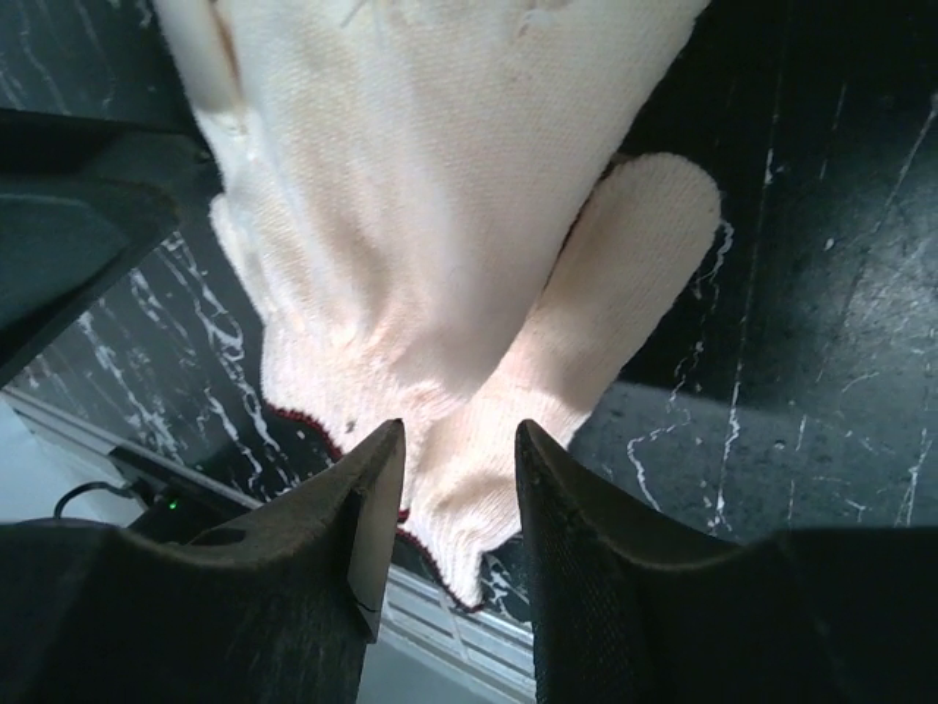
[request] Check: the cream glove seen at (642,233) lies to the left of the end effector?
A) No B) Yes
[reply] A
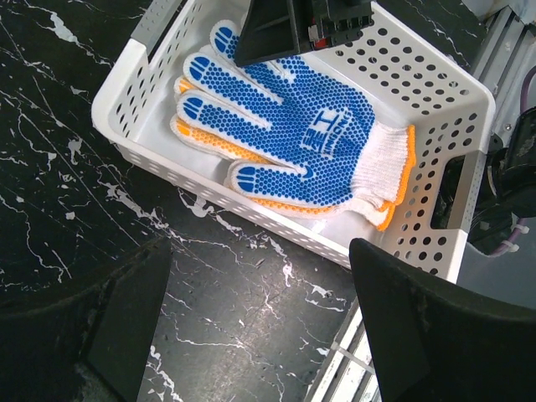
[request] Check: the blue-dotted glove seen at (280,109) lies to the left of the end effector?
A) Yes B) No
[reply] B
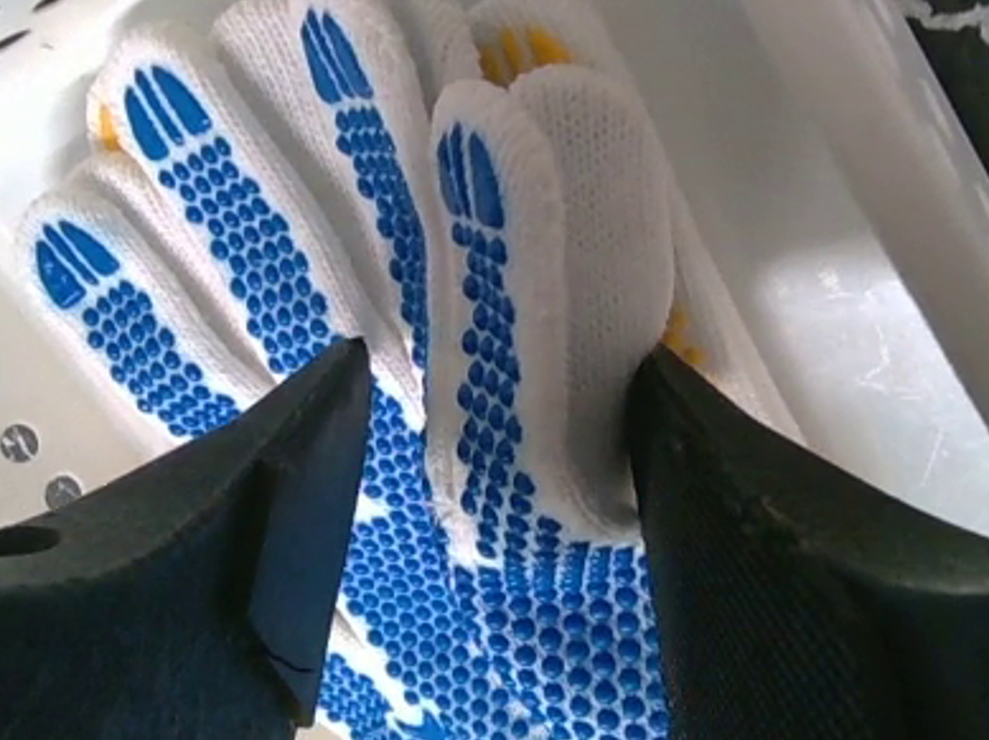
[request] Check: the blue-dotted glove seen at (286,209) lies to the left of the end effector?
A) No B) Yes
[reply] B
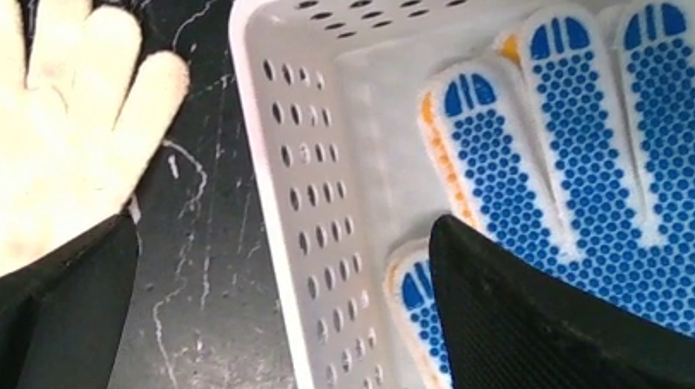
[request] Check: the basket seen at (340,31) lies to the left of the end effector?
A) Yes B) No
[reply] B
